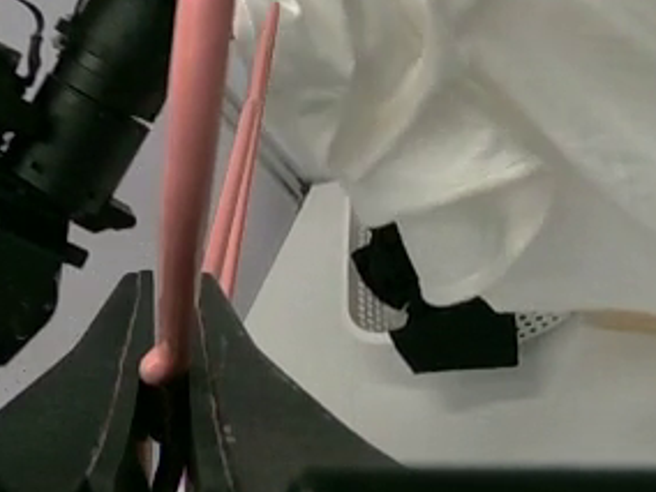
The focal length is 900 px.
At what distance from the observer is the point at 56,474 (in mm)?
68

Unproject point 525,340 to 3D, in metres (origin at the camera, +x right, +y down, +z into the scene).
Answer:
(0.178, 0.086, 0.884)

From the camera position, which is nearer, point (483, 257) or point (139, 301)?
point (139, 301)

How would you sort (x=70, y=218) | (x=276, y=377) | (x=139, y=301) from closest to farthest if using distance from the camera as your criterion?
(x=276, y=377) < (x=139, y=301) < (x=70, y=218)

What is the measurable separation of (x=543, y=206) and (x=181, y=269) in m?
0.361

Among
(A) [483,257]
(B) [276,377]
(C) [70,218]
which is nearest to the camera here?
(B) [276,377]

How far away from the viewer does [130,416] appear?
8.5 centimetres

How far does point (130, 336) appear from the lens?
0.351 feet

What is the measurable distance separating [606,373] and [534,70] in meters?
0.464

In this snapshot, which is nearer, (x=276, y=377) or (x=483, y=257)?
(x=276, y=377)

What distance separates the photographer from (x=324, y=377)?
1.012 metres

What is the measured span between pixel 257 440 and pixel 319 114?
353mm

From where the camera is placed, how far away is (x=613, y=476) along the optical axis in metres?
0.036

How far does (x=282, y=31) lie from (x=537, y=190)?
0.476ft

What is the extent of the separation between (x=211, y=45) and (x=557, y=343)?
2.640 feet

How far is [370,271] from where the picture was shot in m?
0.935

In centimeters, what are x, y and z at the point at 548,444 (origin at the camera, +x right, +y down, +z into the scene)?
(17.7, 16.2, 79.4)

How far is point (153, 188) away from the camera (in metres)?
1.150

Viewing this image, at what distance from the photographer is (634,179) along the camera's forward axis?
0.420 meters

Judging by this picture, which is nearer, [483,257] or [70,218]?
[70,218]

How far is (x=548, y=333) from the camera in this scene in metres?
0.877

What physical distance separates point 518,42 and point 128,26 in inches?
6.72

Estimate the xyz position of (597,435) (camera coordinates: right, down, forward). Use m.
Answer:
(0.210, 0.150, 0.776)
